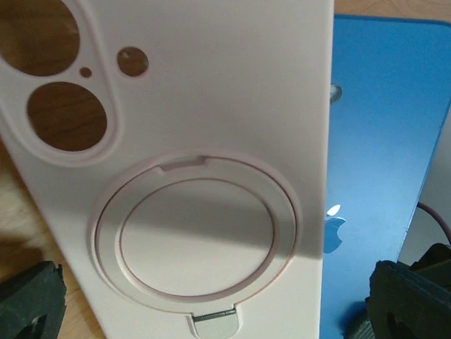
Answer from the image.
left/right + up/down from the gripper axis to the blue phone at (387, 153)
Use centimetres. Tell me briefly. I'd say 5.8 cm right and 2.9 cm up.
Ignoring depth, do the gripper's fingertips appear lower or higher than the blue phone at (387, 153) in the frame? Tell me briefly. In the frame, the gripper's fingertips appear lower than the blue phone at (387, 153).
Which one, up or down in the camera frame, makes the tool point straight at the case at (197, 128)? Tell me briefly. Should be up.
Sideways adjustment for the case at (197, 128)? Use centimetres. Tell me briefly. I'd say 0.5 cm left.
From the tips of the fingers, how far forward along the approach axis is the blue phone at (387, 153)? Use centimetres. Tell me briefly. The blue phone at (387, 153) is 2.8 cm ahead.
